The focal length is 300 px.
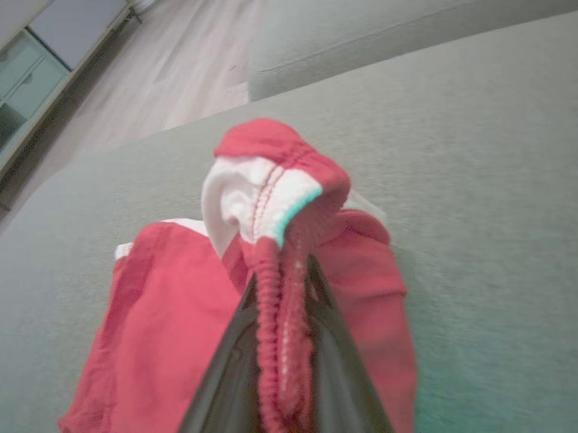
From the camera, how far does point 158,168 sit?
0.340 meters

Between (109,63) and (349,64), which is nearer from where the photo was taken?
(349,64)

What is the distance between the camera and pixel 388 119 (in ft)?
0.757

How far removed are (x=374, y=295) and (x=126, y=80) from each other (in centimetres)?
224.7

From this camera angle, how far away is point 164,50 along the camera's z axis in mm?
1880

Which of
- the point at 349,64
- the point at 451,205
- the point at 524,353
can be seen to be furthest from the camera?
the point at 349,64

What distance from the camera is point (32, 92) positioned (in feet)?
5.731

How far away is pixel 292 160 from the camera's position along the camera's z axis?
0.088m

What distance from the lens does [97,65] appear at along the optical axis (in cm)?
245.5

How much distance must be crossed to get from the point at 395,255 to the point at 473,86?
145 mm

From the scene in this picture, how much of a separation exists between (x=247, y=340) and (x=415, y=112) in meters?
0.215

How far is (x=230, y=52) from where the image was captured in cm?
143.1

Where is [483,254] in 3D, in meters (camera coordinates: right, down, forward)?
(0.097, 0.019, 0.147)

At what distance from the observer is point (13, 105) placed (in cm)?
165.4

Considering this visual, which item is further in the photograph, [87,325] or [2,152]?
[2,152]

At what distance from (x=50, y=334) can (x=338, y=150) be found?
0.998ft

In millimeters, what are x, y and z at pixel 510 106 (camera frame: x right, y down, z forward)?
(142, -70, 194)

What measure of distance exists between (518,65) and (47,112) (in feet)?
7.958

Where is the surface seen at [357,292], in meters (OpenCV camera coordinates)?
(0.029, 0.033, 0.125)

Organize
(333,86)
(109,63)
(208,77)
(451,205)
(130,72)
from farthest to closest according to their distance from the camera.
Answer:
(109,63) → (130,72) → (208,77) → (333,86) → (451,205)

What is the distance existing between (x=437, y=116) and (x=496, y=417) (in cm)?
18.2

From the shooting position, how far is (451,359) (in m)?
0.129
